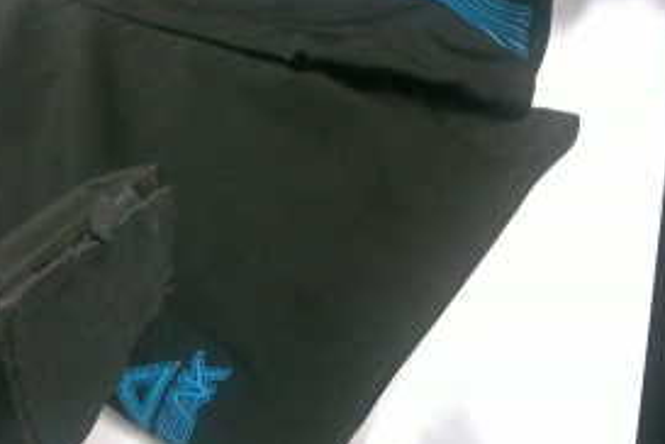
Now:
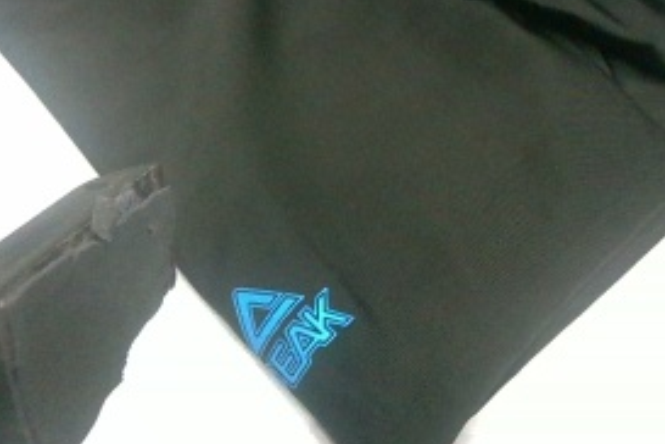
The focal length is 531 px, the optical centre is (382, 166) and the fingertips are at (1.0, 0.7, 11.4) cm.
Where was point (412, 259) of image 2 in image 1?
[279, 306]
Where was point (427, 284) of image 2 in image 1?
[296, 325]
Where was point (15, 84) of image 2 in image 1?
out of view
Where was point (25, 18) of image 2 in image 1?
out of view
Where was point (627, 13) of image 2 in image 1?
[435, 61]
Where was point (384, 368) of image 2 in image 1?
[265, 408]
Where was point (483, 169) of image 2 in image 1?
[334, 215]
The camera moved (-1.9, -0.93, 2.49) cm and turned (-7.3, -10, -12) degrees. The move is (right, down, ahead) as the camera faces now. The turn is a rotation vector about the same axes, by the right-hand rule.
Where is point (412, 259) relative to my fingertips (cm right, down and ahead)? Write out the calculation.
Same point in image 1: (279, 306)
Lens distortion: small
Without the rotation = (279, 306) rotated by (7.3, 10, 12) degrees = (355, 220)
Parallax in x = 355 - 412 = -57 px
Pixels from centre = 355 - 382 = -27 px
Depth = (focal length × move right - pixels from centre × move ahead) / parallax = (531 × (-1.9) - (-27) × 2.49) / (-57) = (-1008.9 - (-67.23)) / (-57) = -941.67 / (-57) = 16.5 cm
Right of the camera = (x - centre x) × depth / focal length = (412 - 382) × 16.5 / 531 = 0.9 cm
Down from the camera = (y - centre y) × depth / focal length = (259 - 166) × 16.5 / 531 = 2.9 cm
From the fingertips = (right, down, depth) - fingertips = (0.9, 2.9, 16.5) - (1.0, 0.7, 11.4) = (-0.1, 2.2, 5.1) cm
Would the fingertips close on that exact spot? no
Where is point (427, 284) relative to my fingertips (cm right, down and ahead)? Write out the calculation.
Same point in image 1: (296, 325)
Lens distortion: small
Without the rotation = (296, 325) rotated by (7.3, 10, 12) degrees = (367, 241)
Parallax in x = 367 - 427 = -60 px
Pixels from centre = 367 - 382 = -15 px
Depth = (focal length × move right - pixels from centre × move ahead) / parallax = (531 × (-1.9) - (-15) × 2.49) / (-60) = (-1008.9 - (-37.35)) / (-60) = -971.55 / (-60) = 16.2 cm
Right of the camera = (x - centre x) × depth / focal length = (427 - 382) × 16.2 / 531 = 1.4 cm
Down from the camera = (y - centre y) × depth / focal length = (284 - 166) × 16.2 / 531 = 3.6 cm
From the fingertips = (right, down, depth) - fingertips = (1.4, 3.6, 16.2) - (1.0, 0.7, 11.4) = (0.4, 2.9, 4.8) cm
Would the fingertips close on that exact spot? no
